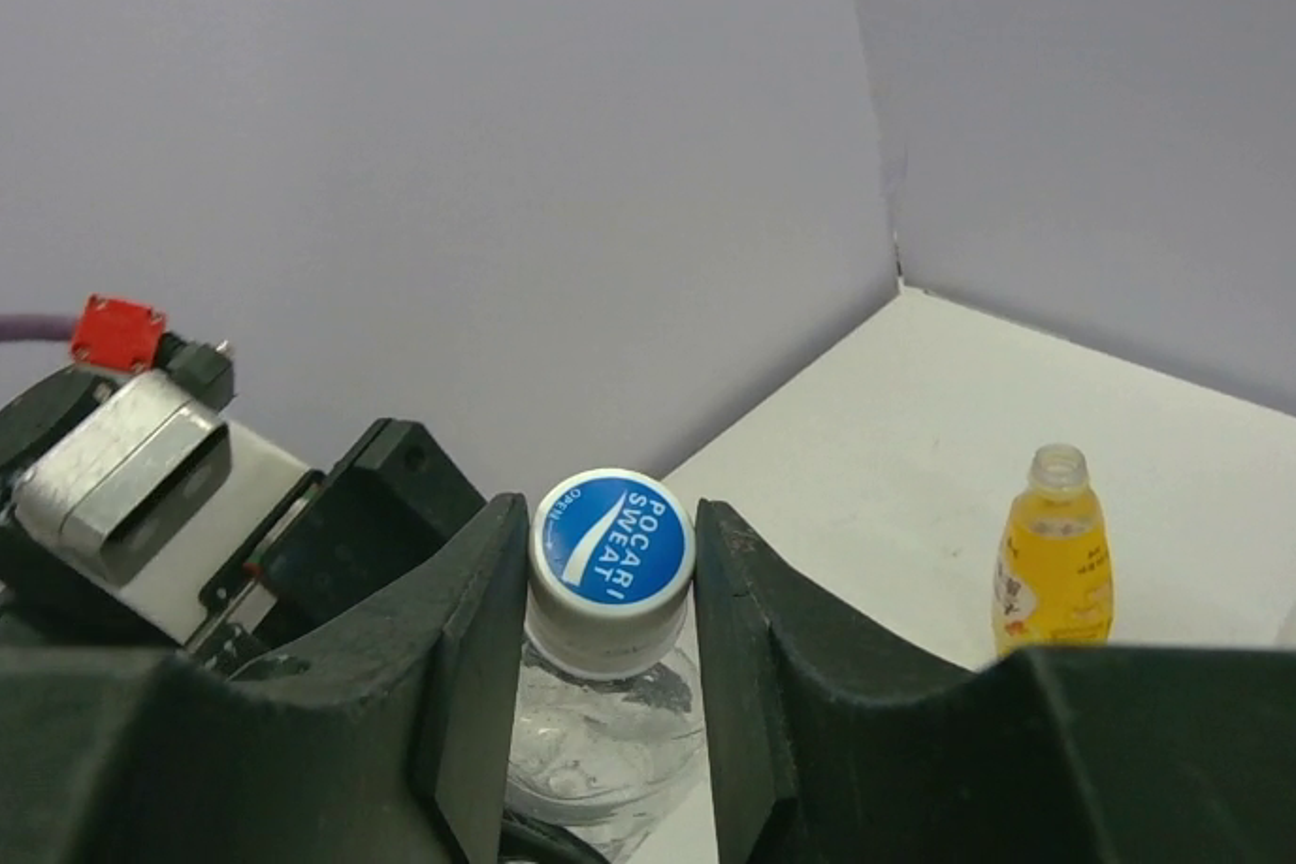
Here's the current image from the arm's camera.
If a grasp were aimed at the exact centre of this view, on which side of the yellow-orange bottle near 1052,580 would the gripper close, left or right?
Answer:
left
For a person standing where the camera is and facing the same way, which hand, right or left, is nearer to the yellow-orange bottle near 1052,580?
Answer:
right
